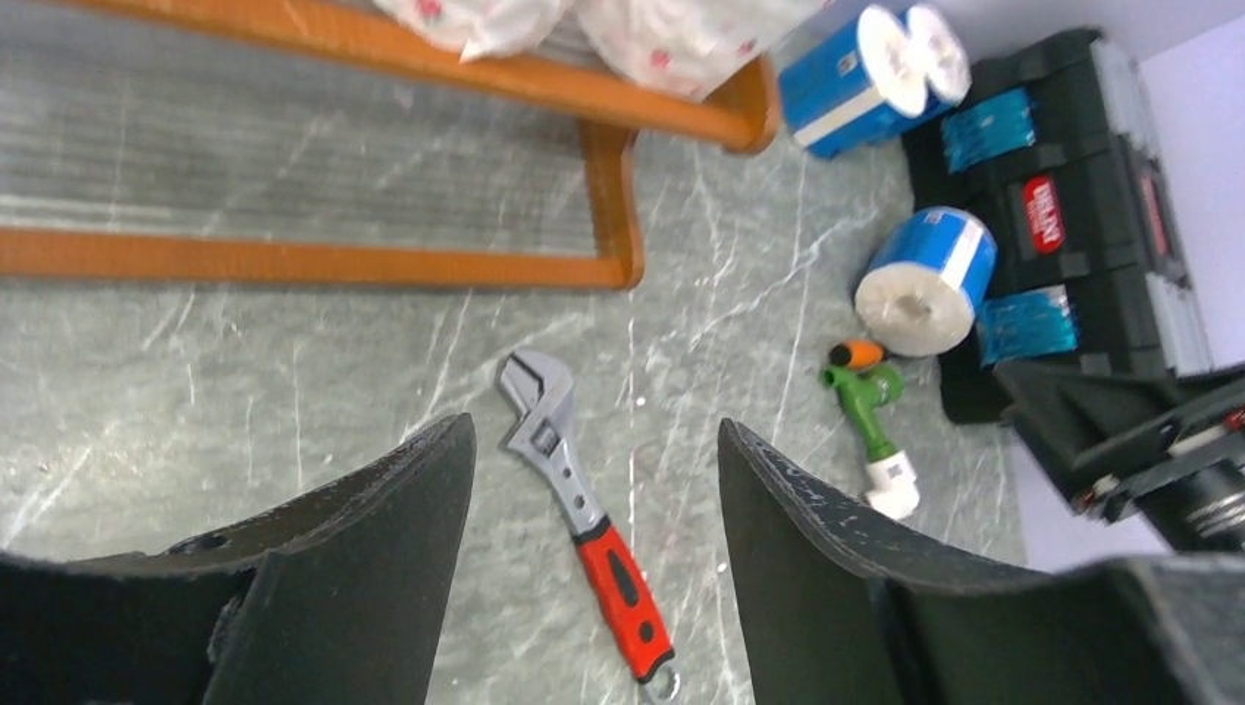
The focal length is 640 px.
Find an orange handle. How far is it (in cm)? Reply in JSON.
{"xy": [633, 617], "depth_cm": 41.3}
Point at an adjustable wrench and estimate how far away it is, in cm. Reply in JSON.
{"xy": [533, 381], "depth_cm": 40.7}
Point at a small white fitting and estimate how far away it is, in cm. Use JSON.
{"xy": [896, 481], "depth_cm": 57.0}
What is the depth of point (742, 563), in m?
0.122
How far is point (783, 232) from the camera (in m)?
0.615
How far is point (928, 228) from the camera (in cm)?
62.2
